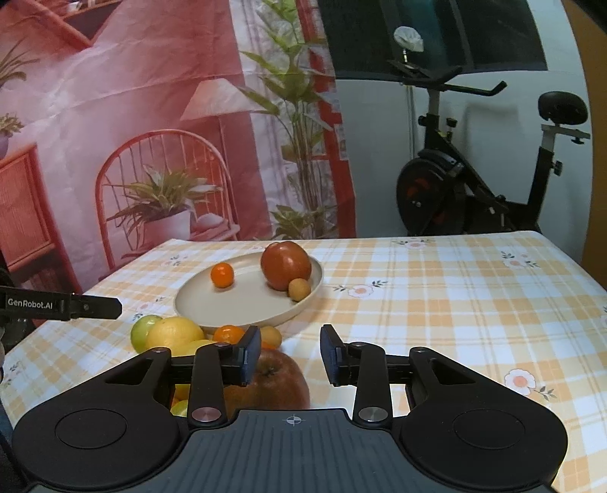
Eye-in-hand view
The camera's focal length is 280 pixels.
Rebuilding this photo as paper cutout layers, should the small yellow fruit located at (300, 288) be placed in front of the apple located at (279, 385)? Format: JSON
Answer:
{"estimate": "no"}
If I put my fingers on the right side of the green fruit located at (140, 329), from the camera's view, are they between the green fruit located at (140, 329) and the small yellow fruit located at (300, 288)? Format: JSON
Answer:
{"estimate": "yes"}
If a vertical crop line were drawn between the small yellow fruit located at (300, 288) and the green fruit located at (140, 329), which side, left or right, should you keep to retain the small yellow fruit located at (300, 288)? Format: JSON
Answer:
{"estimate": "right"}
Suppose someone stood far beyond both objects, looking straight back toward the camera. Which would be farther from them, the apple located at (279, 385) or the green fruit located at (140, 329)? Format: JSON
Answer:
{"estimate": "the apple"}
